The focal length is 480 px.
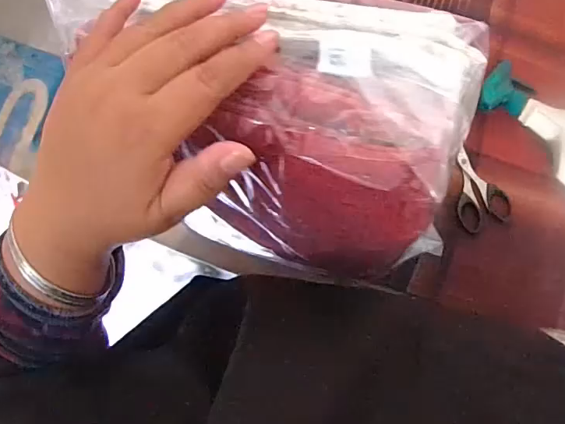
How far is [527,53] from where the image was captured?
1.860ft

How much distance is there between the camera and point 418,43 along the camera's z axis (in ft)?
0.753

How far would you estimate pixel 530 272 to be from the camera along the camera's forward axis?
502 millimetres

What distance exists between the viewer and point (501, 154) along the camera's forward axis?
20.61 inches

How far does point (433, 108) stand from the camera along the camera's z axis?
0.217 metres

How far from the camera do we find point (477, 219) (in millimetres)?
521

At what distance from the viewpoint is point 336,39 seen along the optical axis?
0.232 m

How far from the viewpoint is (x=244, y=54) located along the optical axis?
21.3 cm
